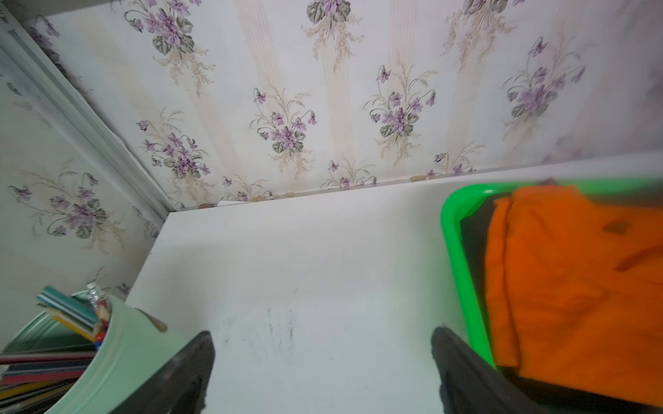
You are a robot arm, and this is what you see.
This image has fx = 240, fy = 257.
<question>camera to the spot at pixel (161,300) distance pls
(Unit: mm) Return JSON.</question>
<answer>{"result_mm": 392}</answer>
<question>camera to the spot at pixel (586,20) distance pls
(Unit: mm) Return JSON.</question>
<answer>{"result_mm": 345}</answer>
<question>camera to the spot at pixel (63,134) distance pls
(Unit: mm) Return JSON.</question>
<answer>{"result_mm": 371}</answer>
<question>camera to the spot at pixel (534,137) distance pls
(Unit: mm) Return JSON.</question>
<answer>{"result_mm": 464}</answer>
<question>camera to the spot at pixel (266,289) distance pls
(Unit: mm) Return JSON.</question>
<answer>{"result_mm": 380}</answer>
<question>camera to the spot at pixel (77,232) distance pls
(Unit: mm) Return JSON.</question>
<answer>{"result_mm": 385}</answer>
